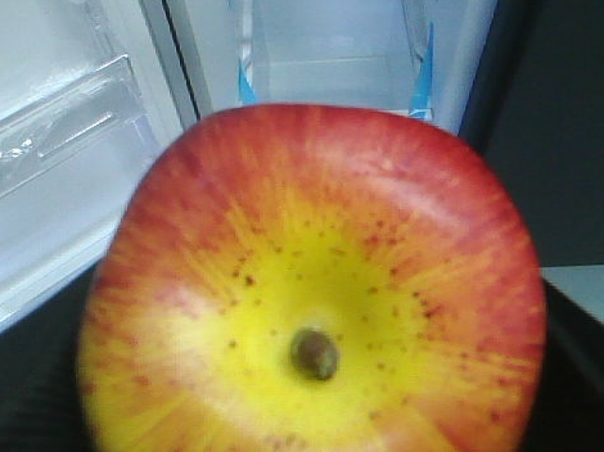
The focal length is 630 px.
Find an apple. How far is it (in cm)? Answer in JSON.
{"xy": [314, 276], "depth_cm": 8.6}
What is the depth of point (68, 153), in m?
0.576
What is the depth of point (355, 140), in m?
0.091
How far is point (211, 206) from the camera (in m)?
0.087
